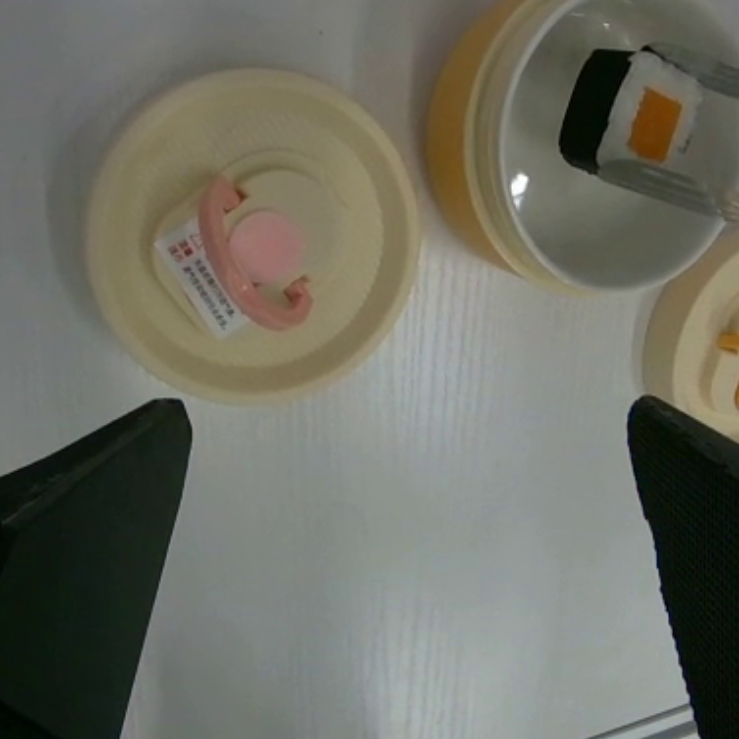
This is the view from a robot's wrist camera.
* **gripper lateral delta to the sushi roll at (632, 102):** Right by 7.6 cm.
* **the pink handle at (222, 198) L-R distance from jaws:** Left by 5.8 cm.
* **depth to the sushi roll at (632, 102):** 25.3 cm.
